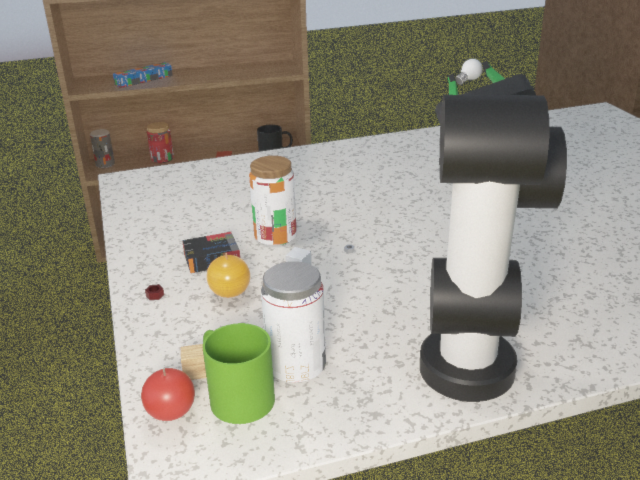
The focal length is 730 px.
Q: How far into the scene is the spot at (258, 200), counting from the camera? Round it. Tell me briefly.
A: Depth: 126 centimeters.
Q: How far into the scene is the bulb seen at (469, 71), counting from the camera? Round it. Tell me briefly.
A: Depth: 107 centimeters.
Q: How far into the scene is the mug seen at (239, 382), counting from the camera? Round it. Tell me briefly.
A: Depth: 88 centimeters.
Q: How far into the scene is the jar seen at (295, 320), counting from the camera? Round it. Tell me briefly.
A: Depth: 92 centimeters.
